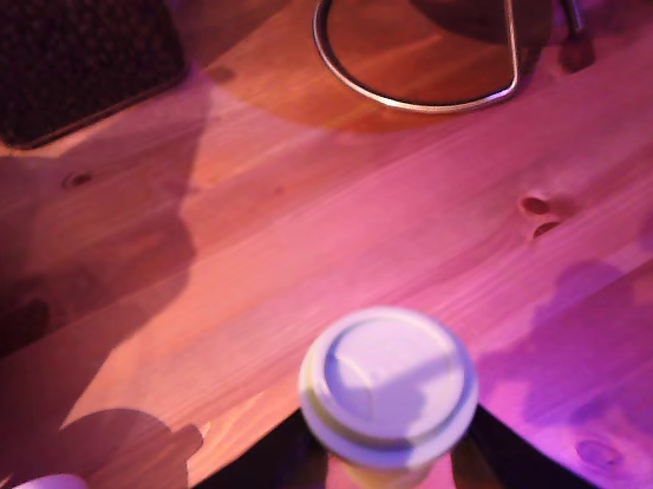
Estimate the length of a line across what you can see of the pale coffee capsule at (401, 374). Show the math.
Actual size ≈ 3.1 cm
Endpoints: (331, 450), (445, 328)
Apparent size = √((445 - 331)² + (450 - 328)²) = 167 px
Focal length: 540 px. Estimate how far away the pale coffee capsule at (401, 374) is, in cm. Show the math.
Distance from the camera = focal length · actual size / apparent size = 540 · 3.1 / 167 = 10.0 cm
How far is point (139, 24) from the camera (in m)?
0.348
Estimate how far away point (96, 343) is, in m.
0.309
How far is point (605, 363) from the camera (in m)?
0.295
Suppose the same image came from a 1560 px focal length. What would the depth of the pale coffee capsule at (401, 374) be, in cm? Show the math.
Distance from the camera = focal length · actual size / apparent size = 1560 · 3.1 / 167 = 29.0 cm
